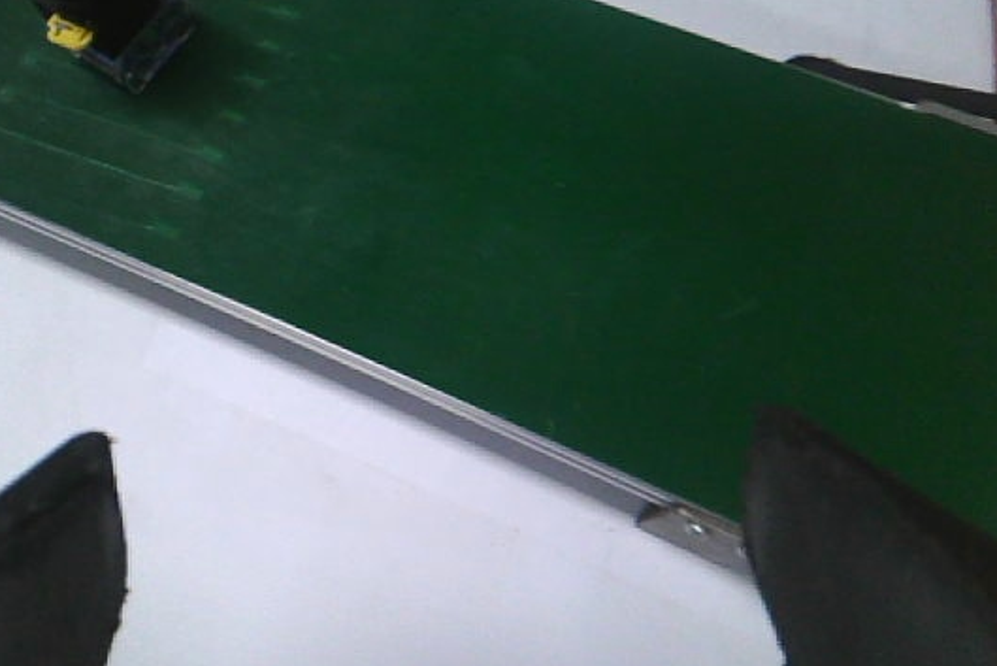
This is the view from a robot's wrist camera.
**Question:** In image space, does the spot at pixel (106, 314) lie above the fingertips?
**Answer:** yes

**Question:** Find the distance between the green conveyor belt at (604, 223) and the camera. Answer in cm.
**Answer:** 29.3cm

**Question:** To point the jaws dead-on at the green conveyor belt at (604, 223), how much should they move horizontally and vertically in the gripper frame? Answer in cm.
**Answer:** 5.3cm to the right, 2.8cm down

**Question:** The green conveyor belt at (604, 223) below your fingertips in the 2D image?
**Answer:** no

